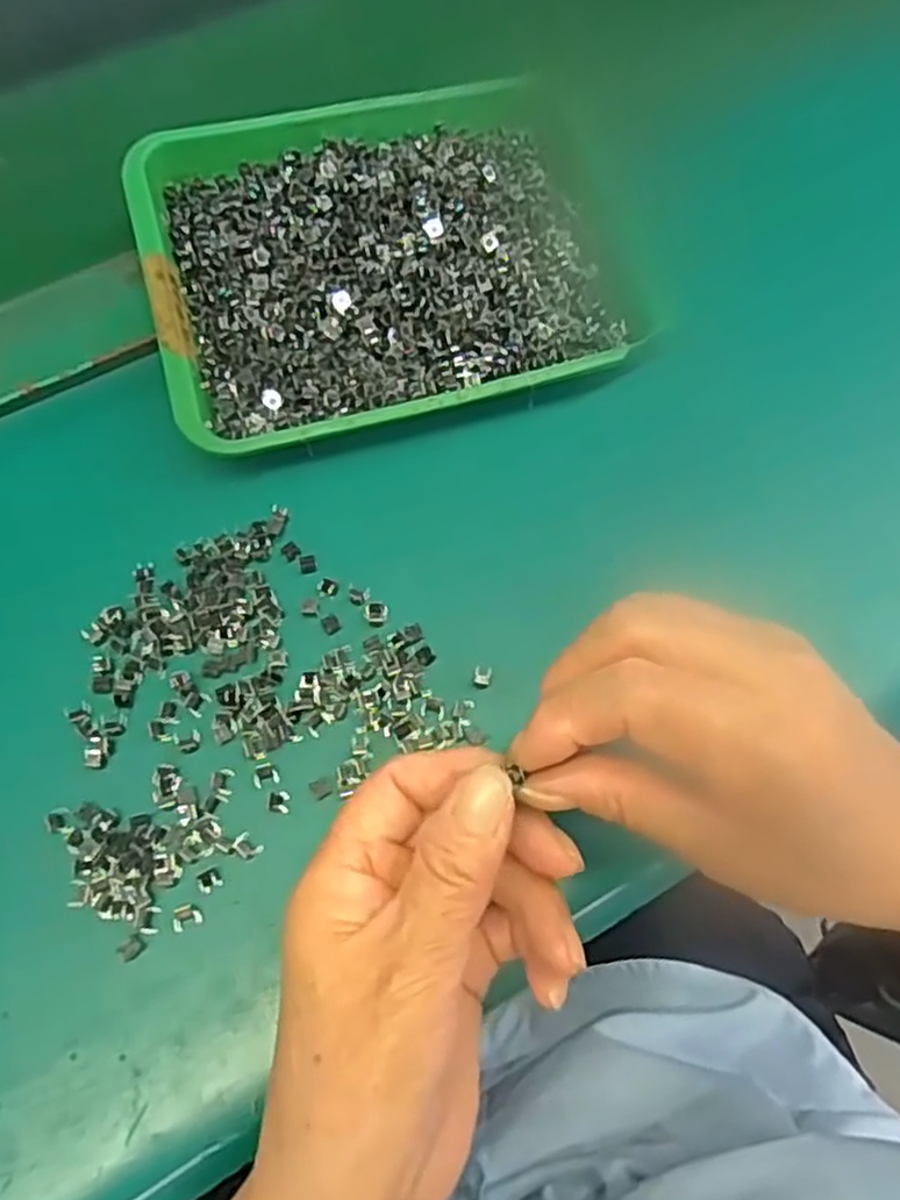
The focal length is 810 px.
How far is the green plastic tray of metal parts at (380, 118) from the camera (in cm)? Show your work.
Edge pixels: (186, 439), (638, 341)
True span ≈ 20.9 cm
Apparent span = √((638 - 186)² + (439 - 341)²) = 463 px
Depth = focal length · true span / apparent span = 810 · 20.9 / 463 = 36.6 cm
